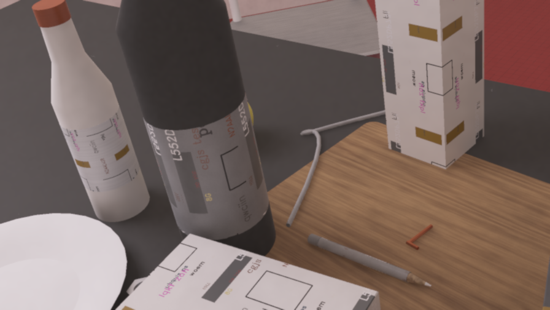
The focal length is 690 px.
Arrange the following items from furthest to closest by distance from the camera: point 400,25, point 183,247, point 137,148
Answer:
1. point 137,148
2. point 400,25
3. point 183,247

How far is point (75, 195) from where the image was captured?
774 millimetres

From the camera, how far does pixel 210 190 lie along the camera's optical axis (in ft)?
1.883

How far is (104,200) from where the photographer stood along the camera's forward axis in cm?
70.4

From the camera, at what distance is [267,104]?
87.3 centimetres

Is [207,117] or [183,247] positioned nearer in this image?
[207,117]

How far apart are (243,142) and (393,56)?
193 mm

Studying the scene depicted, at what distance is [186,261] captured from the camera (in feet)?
1.865

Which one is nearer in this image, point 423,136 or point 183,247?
point 183,247

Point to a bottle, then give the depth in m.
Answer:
(91, 119), 0.653 m

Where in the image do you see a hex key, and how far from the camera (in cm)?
(418,236), 61.9 cm

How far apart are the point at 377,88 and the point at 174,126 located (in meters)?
0.384

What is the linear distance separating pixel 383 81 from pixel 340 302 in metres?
0.275

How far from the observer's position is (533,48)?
8.691 ft

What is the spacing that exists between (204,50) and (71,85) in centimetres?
18.6

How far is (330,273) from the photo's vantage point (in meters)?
0.602

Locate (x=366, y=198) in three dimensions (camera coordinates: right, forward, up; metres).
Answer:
(0.091, 0.681, -0.043)

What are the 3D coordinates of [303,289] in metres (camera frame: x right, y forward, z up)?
(0.022, 0.520, -0.102)

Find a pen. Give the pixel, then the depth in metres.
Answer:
(365, 259), 0.597 metres

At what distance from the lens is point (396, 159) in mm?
726
